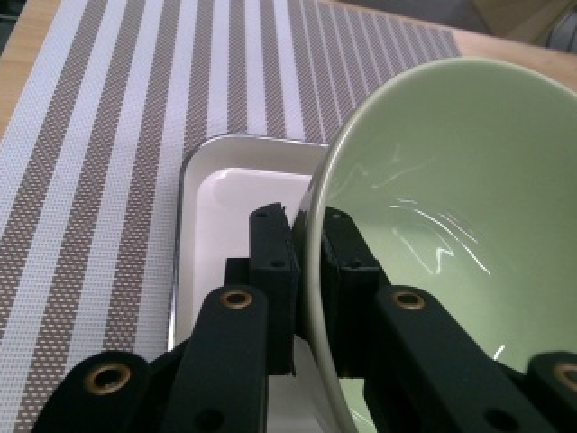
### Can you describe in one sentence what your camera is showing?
A black two-fingered gripper is holding the rim of a glossy green bowl above a white tray, with a striped mat on a wooden surface beneath.

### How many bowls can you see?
I can see one bowl.

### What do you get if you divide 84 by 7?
12

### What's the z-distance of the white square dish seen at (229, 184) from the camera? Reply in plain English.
7.5 inches from the camera.

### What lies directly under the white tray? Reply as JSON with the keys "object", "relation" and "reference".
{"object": "striped mat", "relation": "under", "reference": "white tray"}

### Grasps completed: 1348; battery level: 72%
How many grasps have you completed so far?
I have completed 1348 grasps so far.

